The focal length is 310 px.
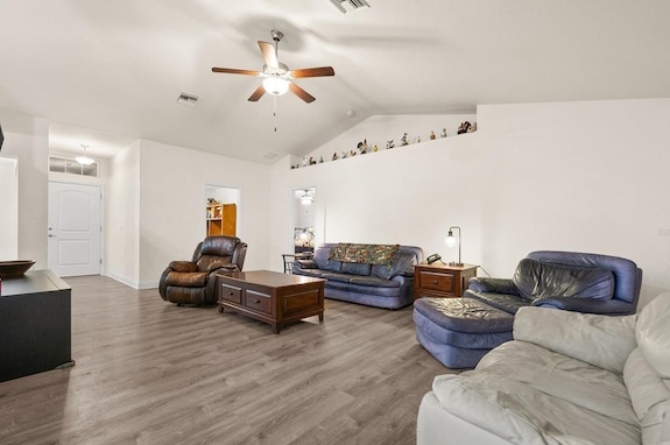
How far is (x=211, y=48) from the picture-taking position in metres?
3.76

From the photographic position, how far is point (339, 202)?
6.31 meters

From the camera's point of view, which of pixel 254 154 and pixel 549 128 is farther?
pixel 254 154

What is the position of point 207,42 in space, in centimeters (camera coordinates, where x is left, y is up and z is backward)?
(147, 208, -365)

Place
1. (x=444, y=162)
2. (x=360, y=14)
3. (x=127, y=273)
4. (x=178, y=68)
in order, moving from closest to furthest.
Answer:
(x=360, y=14) → (x=178, y=68) → (x=444, y=162) → (x=127, y=273)

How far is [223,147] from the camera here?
643 cm

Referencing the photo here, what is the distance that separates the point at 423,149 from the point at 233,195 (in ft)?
17.2

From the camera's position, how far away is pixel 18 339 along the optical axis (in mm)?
2202

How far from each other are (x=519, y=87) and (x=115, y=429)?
4.89 m

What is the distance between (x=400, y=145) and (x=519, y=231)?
2.47 metres

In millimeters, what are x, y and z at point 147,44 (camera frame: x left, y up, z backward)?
(2140, 2021, -3580)

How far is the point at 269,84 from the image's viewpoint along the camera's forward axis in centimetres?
333

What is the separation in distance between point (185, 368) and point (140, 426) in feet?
2.32

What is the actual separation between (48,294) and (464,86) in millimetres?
4840

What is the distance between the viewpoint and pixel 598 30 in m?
2.67

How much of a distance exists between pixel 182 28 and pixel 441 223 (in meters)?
4.25

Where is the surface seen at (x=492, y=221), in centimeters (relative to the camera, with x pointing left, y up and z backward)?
(-222, 0, -450)

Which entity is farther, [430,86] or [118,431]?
[430,86]

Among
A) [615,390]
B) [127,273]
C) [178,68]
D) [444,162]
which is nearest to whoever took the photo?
[615,390]

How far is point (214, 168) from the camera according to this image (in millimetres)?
6644

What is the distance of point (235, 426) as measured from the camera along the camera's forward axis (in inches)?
66.3

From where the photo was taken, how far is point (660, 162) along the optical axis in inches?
140

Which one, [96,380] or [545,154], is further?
[545,154]
